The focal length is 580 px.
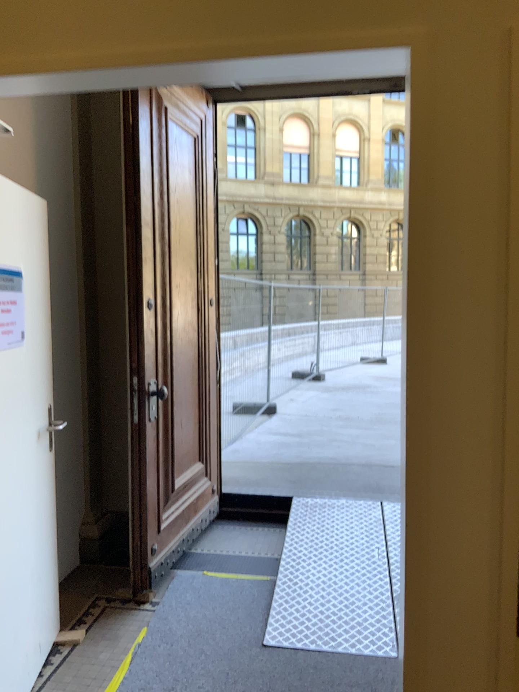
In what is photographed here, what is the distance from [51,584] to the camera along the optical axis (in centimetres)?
265

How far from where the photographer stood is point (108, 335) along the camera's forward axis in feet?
11.9

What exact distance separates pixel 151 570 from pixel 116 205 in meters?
2.12

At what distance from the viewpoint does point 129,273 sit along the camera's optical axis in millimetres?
2893

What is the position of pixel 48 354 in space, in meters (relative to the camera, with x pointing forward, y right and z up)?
(3.01, -1.08, -0.08)

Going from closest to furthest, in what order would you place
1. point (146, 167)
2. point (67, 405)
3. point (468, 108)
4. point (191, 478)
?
1. point (468, 108)
2. point (146, 167)
3. point (67, 405)
4. point (191, 478)

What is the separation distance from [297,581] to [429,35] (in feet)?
8.97

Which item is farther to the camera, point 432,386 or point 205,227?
point 205,227

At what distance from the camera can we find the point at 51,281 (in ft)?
10.2

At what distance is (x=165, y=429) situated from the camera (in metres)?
3.23

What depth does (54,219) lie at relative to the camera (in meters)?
3.14

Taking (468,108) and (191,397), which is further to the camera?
(191,397)

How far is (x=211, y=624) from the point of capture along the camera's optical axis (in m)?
2.76

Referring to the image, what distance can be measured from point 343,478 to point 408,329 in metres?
3.58

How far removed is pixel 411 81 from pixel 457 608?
95cm

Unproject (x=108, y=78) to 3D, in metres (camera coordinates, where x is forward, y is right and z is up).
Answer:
(1.16, -0.30, 0.52)

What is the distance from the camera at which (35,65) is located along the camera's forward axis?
115 centimetres

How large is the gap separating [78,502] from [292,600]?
1.39 m

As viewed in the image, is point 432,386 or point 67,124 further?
point 67,124

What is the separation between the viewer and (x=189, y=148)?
3428 millimetres

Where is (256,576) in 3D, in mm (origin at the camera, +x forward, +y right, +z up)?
(3262, -9, -1328)

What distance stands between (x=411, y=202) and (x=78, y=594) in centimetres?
281

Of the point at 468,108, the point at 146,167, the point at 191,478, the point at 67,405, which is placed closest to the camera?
the point at 468,108
